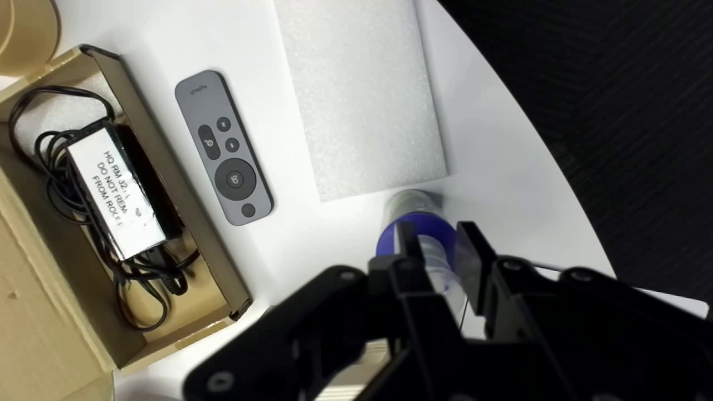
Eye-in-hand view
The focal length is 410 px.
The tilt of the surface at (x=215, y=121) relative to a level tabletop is 1°.
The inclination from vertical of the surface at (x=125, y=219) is 86°.
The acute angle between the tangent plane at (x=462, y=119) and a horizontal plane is 0°.
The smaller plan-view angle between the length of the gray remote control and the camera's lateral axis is 69°.
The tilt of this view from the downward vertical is 9°.
